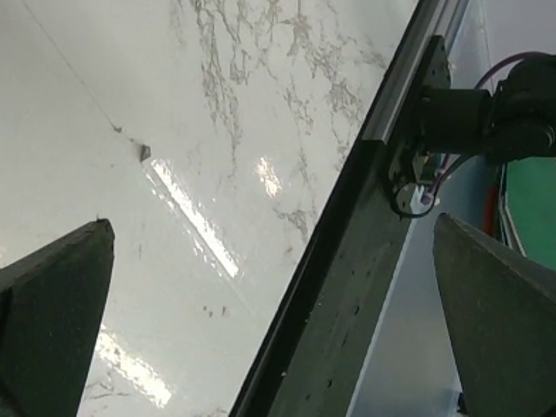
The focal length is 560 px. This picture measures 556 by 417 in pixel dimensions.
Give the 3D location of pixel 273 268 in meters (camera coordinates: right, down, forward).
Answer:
(-0.003, 0.036, 0.346)

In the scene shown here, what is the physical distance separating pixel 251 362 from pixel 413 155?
0.264m

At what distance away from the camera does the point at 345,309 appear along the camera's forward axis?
43.6 centimetres

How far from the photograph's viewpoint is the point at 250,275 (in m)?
0.324

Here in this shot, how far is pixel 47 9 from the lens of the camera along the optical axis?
7.50 inches

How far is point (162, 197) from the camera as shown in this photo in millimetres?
253

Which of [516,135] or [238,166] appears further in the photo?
[516,135]

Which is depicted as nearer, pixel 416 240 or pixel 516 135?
pixel 516 135

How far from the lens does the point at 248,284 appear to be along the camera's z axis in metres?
0.324

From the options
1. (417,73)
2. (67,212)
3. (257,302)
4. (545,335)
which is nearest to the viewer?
(545,335)

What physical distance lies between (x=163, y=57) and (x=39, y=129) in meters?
0.070

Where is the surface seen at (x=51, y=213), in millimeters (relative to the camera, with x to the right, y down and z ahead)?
(-83, 2, 204)

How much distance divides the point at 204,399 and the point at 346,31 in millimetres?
264

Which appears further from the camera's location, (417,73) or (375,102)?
(417,73)

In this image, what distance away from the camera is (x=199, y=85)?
0.266 meters

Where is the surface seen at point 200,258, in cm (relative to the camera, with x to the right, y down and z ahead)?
(-3.9, 2.5, 28.2)

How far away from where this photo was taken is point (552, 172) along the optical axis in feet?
2.866

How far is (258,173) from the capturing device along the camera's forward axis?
1.047 ft

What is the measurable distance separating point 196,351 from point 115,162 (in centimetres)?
11.4

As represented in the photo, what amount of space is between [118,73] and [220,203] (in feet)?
0.307

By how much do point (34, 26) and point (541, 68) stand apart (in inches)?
16.33

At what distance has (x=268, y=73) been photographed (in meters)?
0.316

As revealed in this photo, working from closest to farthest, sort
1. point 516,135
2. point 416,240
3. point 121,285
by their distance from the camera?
point 121,285 < point 516,135 < point 416,240
